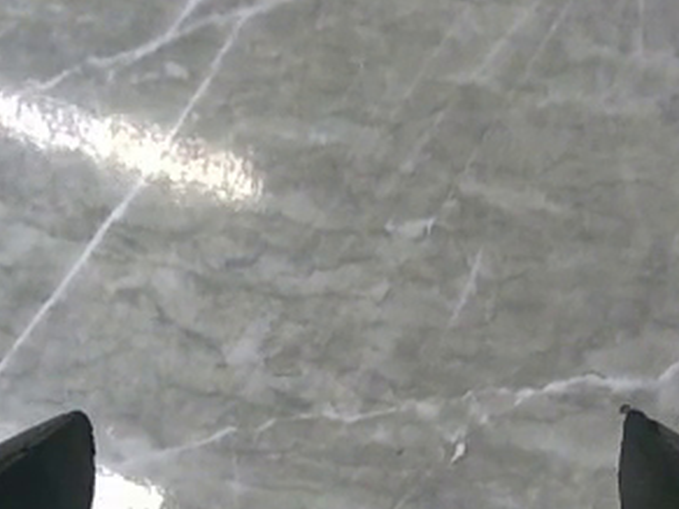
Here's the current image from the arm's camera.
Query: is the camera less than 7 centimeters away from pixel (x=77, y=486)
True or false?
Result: false
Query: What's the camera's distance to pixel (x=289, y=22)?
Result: roughly 34.5 centimeters
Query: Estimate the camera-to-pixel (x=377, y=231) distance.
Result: roughly 33.8 centimeters
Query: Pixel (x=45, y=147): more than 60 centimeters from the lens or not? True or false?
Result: false
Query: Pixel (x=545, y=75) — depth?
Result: roughly 33.5 centimeters
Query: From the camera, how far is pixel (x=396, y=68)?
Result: roughly 34.0 centimeters
